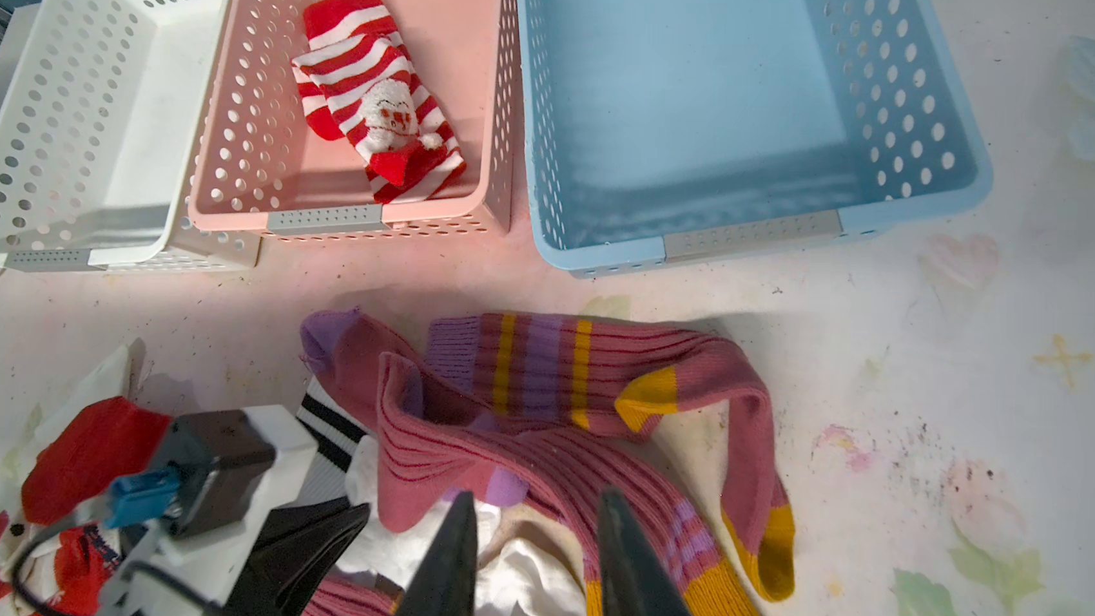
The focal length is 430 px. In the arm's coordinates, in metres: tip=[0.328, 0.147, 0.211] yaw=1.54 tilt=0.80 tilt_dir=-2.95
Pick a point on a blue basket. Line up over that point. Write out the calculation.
Blue basket: pixel (750, 112)
Going straight down, the gripper lands at: (590, 447)
Error right in the picture ≈ 0.121 m
Error up in the picture ≈ 0.211 m
Picture right, in the arm's axes = (cos(yaw), sin(yaw)) = (cos(1.54), sin(1.54)) = (0.031, 1.000)
Picture up, in the arm's axes = (-sin(yaw), cos(yaw)) = (-1.000, 0.031)
Move = error right × picture right + error up × picture up = 0.121 × (0.031, 1.000) + 0.211 × (-1.000, 0.031) = (-0.207, 0.128) m
Goal = tip + move = (0.328, 0.147) + (-0.207, 0.128) = (0.121, 0.275) m
Distance to move = √((-0.207)² + 0.128²) = 0.243 m
Lined up already (within 0.02 m)? 0.243 ≥ 0.02, so no
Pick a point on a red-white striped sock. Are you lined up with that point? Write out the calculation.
Red-white striped sock: pixel (368, 102)
Going straight down, the gripper lands at: (590, 447)
Error right in the picture ≈ -0.145 m
Error up in the picture ≈ 0.211 m
Picture right, in the arm's axes = (cos(yaw), sin(yaw)) = (cos(1.54), sin(1.54)) = (0.031, 1.000)
Picture up, in the arm's axes = (-sin(yaw), cos(yaw)) = (-1.000, 0.031)
Move = error right × picture right + error up × picture up = -0.145 × (0.031, 1.000) + 0.211 × (-1.000, 0.031) = (-0.215, -0.138) m
Goal = tip + move = (0.328, 0.147) + (-0.215, -0.138) = (0.113, 0.009) m
Distance to move = √((-0.215)² + (-0.138)²) = 0.255 m
Lined up (within 0.02 m)? 0.255 ≥ 0.02, so no
